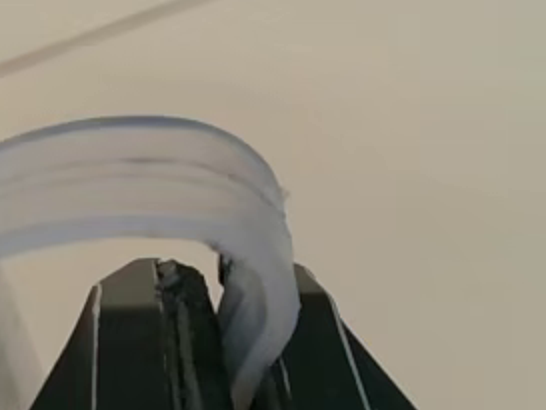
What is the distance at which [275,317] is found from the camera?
69 millimetres

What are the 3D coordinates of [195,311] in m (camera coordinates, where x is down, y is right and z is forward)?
(0.010, -0.007, 0.072)

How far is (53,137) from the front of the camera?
71mm

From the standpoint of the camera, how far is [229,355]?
2.69 inches

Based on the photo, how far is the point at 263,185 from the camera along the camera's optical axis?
7.5 centimetres

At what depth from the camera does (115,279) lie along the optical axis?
0.254 feet

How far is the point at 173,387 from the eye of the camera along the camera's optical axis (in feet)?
0.21

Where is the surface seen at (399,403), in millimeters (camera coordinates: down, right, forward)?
(17, 11, 67)

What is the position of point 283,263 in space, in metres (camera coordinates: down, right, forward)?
(0.005, 0.001, 0.071)

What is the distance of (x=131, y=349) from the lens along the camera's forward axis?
6.7cm

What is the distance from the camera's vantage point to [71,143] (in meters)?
0.07

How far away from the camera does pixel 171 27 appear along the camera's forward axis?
0.773 feet
